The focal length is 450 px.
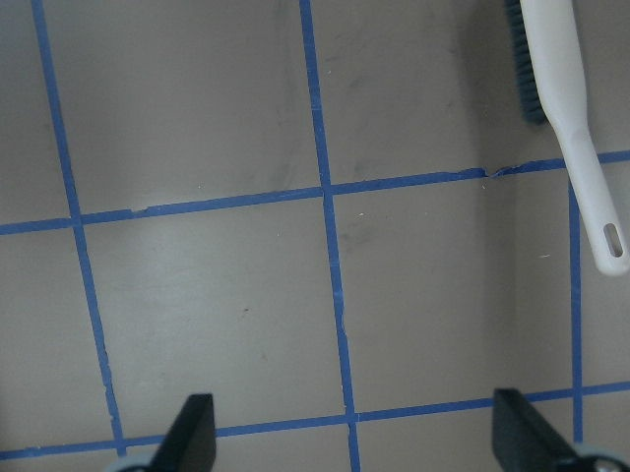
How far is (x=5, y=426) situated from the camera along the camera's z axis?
0.48 m

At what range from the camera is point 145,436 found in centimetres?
48.2

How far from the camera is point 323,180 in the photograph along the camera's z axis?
439 millimetres

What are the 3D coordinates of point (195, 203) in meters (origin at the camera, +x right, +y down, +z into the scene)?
(-0.122, -0.029, 0.442)

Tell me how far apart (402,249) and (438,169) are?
0.09 m

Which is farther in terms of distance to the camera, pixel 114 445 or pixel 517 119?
pixel 114 445

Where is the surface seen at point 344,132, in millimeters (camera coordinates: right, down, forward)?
(22, -96, 432)

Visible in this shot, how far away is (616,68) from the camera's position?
1.392 feet

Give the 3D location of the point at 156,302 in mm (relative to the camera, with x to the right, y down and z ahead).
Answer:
(-166, 70, 458)

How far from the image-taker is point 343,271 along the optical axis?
45.4 centimetres

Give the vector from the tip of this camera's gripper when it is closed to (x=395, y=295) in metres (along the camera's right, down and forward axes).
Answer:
(0.064, 0.003, 0.299)

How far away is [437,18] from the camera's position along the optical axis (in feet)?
1.36

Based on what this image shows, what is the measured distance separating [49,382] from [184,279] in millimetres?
183

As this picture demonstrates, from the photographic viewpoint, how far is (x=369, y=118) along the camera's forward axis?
43.0 centimetres

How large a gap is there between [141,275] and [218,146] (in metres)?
0.15

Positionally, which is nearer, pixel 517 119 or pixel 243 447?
pixel 517 119

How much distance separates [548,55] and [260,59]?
24.8 centimetres

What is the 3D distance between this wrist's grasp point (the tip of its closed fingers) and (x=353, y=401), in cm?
33.9

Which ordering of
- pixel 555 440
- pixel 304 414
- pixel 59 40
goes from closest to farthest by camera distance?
pixel 555 440
pixel 59 40
pixel 304 414

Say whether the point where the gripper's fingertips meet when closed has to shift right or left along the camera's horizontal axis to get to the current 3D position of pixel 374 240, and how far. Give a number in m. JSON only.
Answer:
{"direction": "right", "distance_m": 0.042}

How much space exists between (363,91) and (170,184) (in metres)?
0.20

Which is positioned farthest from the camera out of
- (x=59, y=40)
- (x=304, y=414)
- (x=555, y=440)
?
(x=304, y=414)

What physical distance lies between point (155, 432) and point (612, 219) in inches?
18.96

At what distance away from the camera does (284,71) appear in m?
0.42

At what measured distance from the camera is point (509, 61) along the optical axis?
423 mm

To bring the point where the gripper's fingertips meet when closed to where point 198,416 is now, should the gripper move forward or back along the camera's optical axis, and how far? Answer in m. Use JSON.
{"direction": "back", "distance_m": 0.031}

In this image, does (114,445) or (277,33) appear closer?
(277,33)
